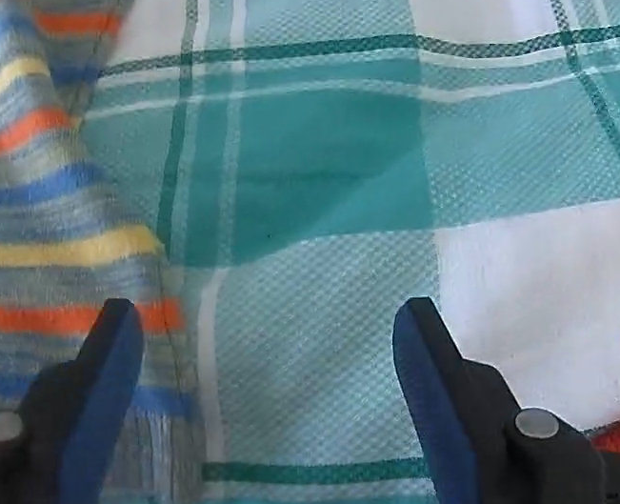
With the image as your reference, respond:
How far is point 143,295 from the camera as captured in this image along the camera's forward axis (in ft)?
0.63

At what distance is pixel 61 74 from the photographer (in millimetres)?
232

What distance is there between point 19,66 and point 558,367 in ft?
0.82

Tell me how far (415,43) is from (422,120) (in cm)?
3.8

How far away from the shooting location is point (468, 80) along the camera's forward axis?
22.3 centimetres

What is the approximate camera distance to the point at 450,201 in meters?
0.20

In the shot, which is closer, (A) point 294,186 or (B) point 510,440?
(B) point 510,440

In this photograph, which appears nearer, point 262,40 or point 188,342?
point 188,342

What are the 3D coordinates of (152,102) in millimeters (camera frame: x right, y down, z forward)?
(-63, -60, 225)

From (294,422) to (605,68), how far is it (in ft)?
0.60

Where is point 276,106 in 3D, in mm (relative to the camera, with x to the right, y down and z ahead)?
(-13, -56, 221)

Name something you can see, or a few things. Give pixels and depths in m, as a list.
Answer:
- checked bedspread (543, 98): 0.214 m

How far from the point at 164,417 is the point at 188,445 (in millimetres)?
12

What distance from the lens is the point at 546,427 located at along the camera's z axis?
0.265 feet

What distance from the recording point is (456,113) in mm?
217

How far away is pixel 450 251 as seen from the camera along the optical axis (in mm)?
191

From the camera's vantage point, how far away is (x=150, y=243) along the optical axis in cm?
20.2

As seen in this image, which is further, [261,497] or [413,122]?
[413,122]
